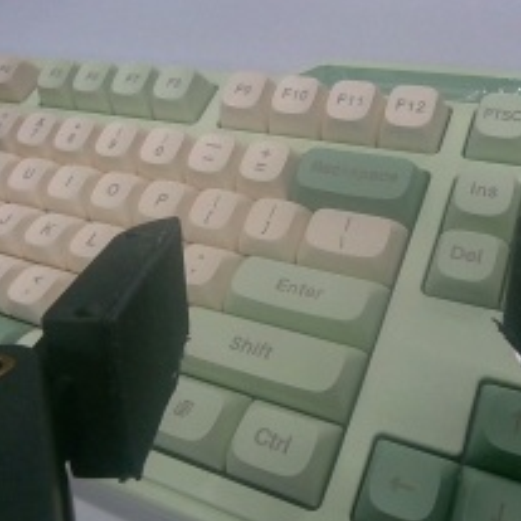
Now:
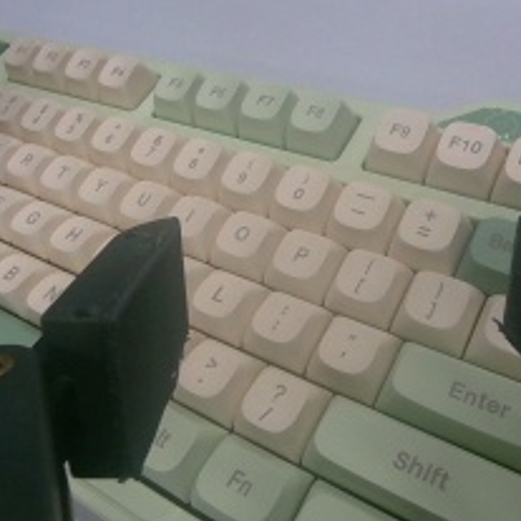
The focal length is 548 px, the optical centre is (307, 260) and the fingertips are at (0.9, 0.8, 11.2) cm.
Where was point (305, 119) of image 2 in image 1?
[166, 90]
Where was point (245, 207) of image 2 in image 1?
[115, 168]
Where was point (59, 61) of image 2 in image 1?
out of view
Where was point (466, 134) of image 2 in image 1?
[296, 85]
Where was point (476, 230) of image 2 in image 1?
[302, 159]
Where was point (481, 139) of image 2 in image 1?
[308, 88]
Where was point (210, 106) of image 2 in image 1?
[85, 89]
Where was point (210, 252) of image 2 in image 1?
[86, 209]
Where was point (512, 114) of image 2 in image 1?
[341, 69]
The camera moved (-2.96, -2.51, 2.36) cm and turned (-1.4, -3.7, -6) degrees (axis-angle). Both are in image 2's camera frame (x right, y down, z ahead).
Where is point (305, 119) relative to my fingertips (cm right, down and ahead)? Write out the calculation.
Match in image 1: (166, 90)
Lens distortion: small
Corrected for the turn = (166, 90) rotated by (1.4, 3.7, 6) degrees = (221, 66)
Parallax in x = 221 - 305 = -84 px
Pixels from centre = 221 - 307 = -86 px
Depth = (focal length × move right - pixels from centre × move ahead) / parallax = (548 × (-2.96) - (-86) × 2.36) / (-84) = (-1622.08 - (-202.96)) / (-84) = -1419.12 / (-84) = 16.9 cm
Right of the camera = (x - centre x) × depth / focal length = (305 - 307) × 16.9 / 548 = -0.1 cm
Down from the camera = (y - centre y) × depth / focal length = (119 - 260) × 16.9 / 548 = -4.3 cm
From the fingertips = (right, down, depth) - fingertips = (-0.1, -4.3, 16.9) - (0.9, 0.8, 11.2) = (-1.0, -5.1, 5.7) cm
Would the fingertips close on that exact spot? no
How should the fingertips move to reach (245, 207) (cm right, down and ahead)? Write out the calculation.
Match in image 1: (115, 168)
Lens distortion: small
Corrected for the turn = (115, 168) rotated by (1.4, 3.7, 6) degrees = (164, 139)
Parallax in x = 164 - 245 = -81 px
Pixels from centre = 164 - 307 = -143 px
Depth = (focal length × move right - pixels from centre × move ahead) / parallax = (548 × (-2.96) - (-143) × 2.36) / (-81) = (-1622.08 - (-337.48)) / (-81) = -1284.6 / (-81) = 15.9 cm
Right of the camera = (x - centre x) × depth / focal length = (245 - 307) × 15.9 / 548 = -1.8 cm
Down from the camera = (y - centre y) × depth / focal length = (207 - 260) × 15.9 / 548 = -1.5 cm
From the fingertips = (right, down, depth) - fingertips = (-1.8, -1.5, 15.9) - (0.9, 0.8, 11.2) = (-2.7, -2.3, 4.7) cm
Would the fingertips close on that exact spot? no
